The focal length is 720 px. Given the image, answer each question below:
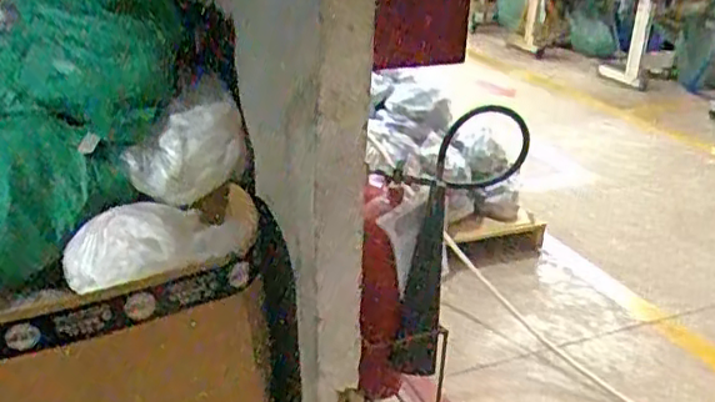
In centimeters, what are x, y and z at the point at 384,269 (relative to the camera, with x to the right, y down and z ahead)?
(6.5, 16.4, 174.1)

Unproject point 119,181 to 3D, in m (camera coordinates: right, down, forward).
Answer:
(-0.579, -0.047, 1.763)

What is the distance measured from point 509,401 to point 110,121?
139.6cm

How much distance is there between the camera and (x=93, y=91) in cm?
182.2

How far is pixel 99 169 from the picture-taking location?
5.825 feet

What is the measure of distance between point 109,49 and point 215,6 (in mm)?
291

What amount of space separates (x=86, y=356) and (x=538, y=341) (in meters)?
1.486

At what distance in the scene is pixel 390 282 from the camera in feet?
5.810

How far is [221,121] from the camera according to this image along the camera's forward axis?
1.805 meters

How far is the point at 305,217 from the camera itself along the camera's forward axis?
148.3 cm

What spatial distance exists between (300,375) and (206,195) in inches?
18.99

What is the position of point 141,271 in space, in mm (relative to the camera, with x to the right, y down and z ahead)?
(-439, 144, 1474)

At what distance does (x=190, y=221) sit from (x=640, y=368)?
150.7 cm

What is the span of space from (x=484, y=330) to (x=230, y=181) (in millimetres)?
1214

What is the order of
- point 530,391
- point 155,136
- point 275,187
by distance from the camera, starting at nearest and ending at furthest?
point 275,187 < point 155,136 < point 530,391

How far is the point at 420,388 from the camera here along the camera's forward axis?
185.3cm

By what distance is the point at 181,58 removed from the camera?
1840 mm

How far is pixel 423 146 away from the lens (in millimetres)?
2854

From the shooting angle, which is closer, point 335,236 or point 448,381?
point 335,236

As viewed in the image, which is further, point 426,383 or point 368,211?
point 426,383

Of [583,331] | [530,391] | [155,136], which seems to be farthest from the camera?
[583,331]

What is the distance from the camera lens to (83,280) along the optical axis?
4.971 ft

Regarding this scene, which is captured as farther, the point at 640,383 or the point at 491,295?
the point at 491,295
